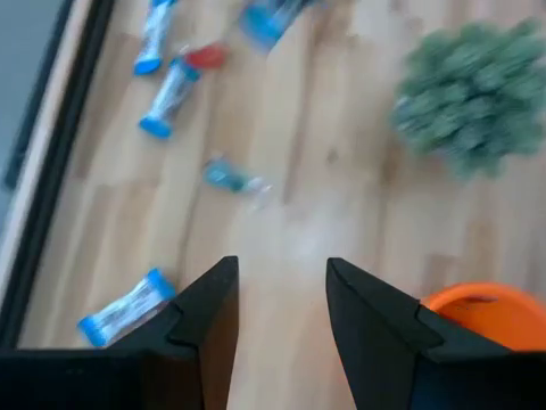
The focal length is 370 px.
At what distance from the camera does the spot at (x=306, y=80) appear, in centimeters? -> 43.5 cm
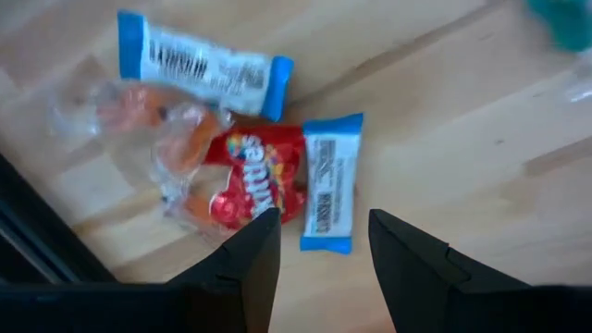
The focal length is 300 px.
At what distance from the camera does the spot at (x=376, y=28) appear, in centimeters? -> 15.6 cm
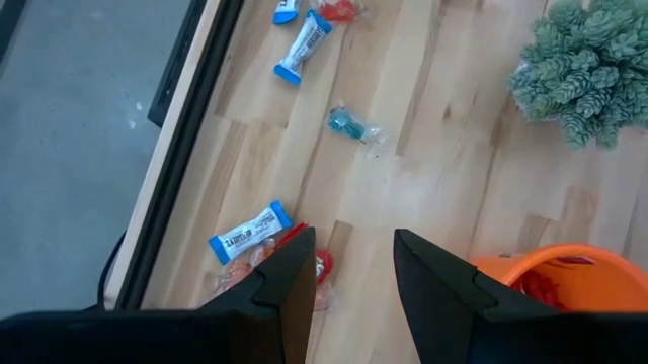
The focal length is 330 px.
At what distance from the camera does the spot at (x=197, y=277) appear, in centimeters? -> 37.7 cm
